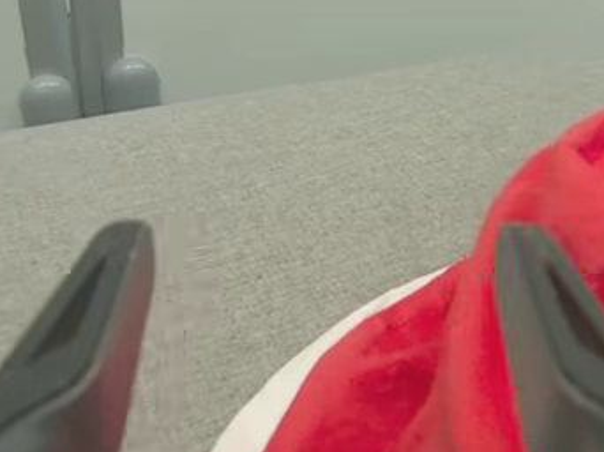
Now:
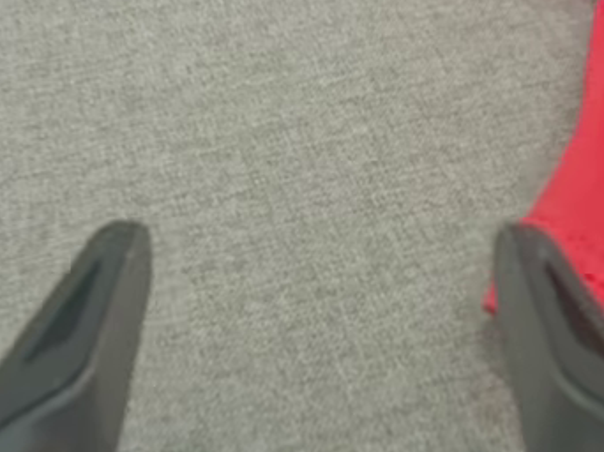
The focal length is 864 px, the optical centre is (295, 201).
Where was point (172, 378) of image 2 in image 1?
out of view
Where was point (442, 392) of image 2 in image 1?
out of view
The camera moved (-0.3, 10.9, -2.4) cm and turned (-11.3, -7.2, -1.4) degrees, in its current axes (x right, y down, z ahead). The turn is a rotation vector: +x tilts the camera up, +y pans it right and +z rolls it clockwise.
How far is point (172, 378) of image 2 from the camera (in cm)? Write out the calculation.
Same point in image 1: out of view, so can't triangulate
Depth by eye ≈ 14.3 cm
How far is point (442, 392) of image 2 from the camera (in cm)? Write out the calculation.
Same point in image 1: out of view, so can't triangulate
Depth by eye ≈ 14.1 cm
